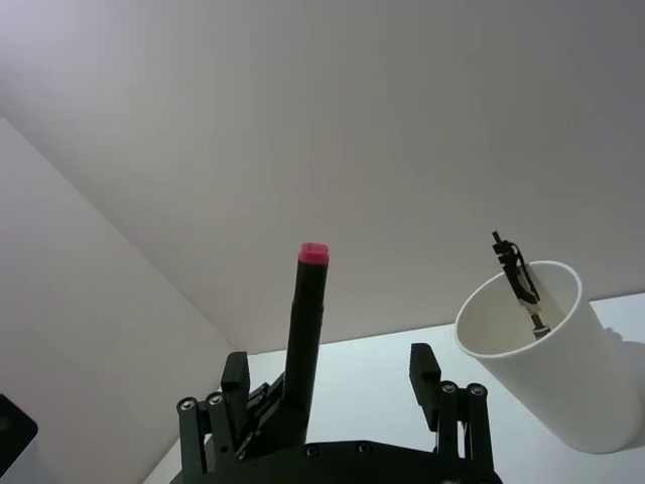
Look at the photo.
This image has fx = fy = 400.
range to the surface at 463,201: 0.37 meters
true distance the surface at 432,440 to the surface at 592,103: 0.31 meters
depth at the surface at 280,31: 0.35 meters
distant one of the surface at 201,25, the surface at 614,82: the surface at 201,25
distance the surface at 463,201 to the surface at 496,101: 0.10 meters
